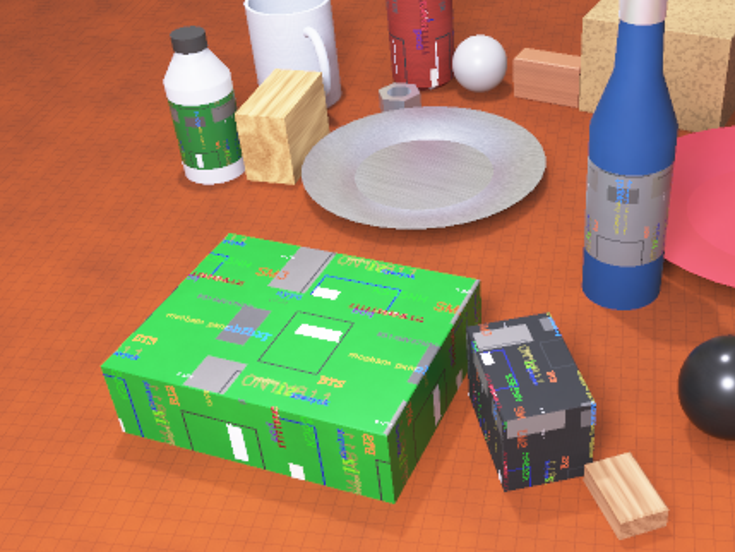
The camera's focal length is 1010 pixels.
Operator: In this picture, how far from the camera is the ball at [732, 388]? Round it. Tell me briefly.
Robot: The depth of the ball at [732, 388] is 59 centimetres.
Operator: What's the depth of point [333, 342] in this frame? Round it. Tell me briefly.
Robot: The z-distance from the camera to point [333, 342] is 65 centimetres.
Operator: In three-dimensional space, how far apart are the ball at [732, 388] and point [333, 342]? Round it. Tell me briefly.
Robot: The direct distance between the ball at [732, 388] and point [333, 342] works out to 25 centimetres.
